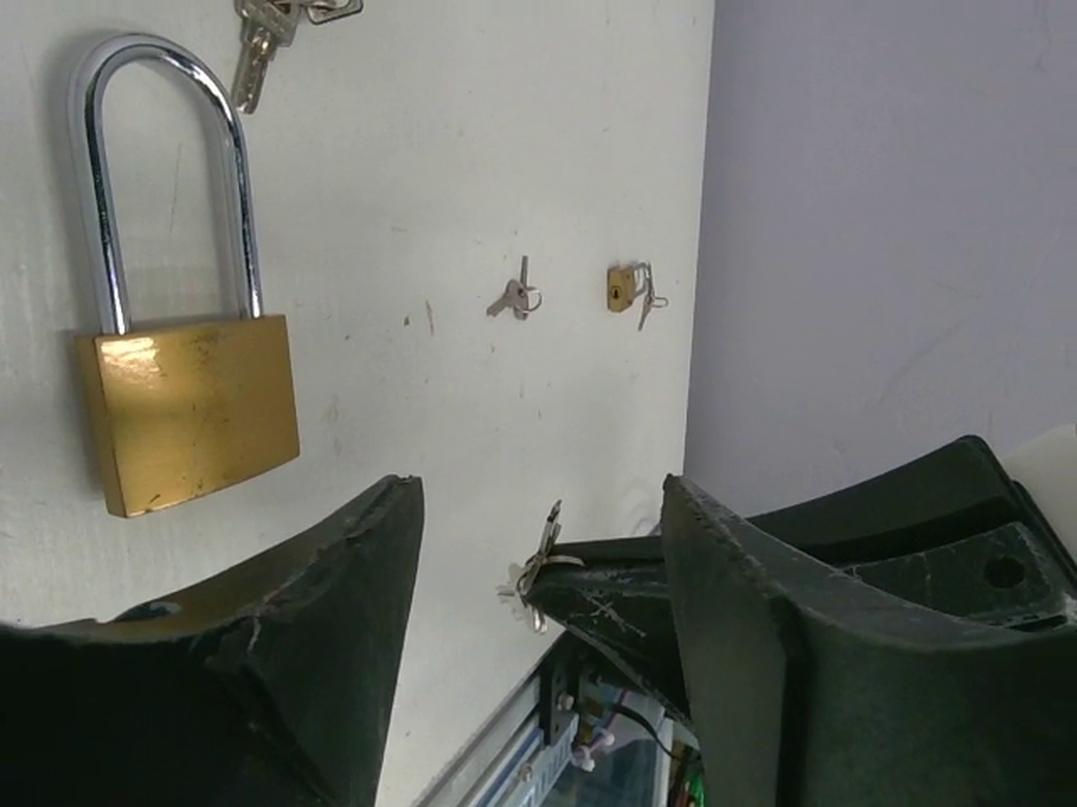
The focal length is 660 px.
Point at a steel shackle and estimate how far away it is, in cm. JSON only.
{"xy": [128, 49], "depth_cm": 15.7}
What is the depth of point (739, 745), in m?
0.089
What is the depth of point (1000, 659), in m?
0.042
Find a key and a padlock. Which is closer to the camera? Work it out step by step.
Key: pixel (263, 37), depth ≈ 19.0 cm
Padlock: pixel (192, 402), depth ≈ 17.0 cm
Depths: 17.0 < 19.0
Closer: padlock
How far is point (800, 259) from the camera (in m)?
0.698
